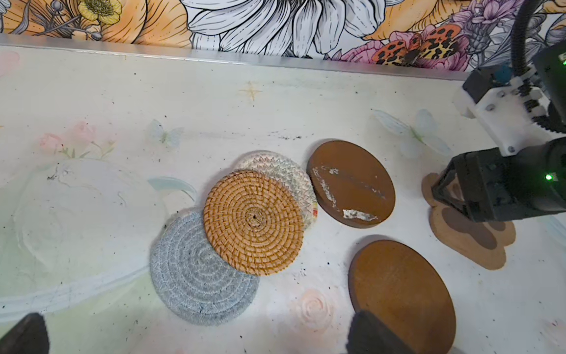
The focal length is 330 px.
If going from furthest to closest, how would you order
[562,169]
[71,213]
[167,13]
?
[167,13], [562,169], [71,213]

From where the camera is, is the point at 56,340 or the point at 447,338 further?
the point at 447,338

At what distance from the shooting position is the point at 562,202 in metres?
0.355

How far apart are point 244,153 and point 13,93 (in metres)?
0.287

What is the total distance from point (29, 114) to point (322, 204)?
14.00 inches

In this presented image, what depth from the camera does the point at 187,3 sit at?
425mm

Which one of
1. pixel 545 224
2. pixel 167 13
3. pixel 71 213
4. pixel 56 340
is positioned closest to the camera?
pixel 56 340

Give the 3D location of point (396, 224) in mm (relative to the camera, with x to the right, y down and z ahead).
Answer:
(129, 50, 452)

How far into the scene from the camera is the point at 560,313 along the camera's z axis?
0.479 metres

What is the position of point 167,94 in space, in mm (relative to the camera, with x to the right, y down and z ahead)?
(-152, -103, 409)

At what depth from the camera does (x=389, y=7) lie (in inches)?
21.08

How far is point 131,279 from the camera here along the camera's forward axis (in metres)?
0.293

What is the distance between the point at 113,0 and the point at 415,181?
1.527 feet

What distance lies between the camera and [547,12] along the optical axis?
648 mm

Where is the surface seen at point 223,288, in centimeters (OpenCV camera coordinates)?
(-5.9, 9.9, 32.2)

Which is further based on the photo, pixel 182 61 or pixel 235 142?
pixel 182 61

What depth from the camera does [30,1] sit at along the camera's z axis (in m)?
0.352

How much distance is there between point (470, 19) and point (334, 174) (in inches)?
14.82

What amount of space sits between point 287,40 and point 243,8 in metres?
0.101

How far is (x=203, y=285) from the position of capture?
12.42 inches

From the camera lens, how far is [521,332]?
44.5 cm

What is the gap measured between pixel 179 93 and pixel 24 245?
247 mm

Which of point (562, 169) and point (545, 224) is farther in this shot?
point (545, 224)
